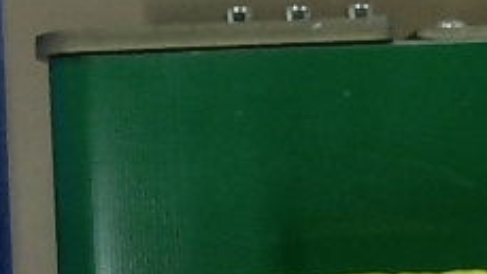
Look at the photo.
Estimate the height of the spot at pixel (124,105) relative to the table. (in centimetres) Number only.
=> 6.9
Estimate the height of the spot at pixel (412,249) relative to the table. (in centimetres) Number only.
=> 6.8
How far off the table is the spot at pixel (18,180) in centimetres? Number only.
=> 0.0
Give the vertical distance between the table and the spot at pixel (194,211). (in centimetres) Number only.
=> 6.8
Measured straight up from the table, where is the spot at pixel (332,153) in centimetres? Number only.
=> 6.8
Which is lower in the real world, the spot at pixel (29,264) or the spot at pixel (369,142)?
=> spot at pixel (29,264)
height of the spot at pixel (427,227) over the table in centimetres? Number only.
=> 6.8
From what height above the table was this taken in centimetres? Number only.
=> 29.0
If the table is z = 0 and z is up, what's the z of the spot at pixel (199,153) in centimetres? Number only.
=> 6.8
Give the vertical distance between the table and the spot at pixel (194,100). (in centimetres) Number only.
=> 6.9
